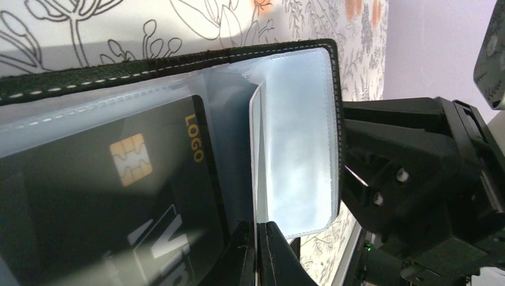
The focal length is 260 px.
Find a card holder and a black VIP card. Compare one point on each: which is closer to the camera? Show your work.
Card holder: at (265, 135), depth ≈ 12.2 cm
Black VIP card: at (118, 183), depth ≈ 6.8 cm
Depths: 6.8 < 12.2
Closer to the camera: black VIP card
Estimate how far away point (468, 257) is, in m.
0.107
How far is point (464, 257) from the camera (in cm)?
10.8
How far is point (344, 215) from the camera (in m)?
0.335
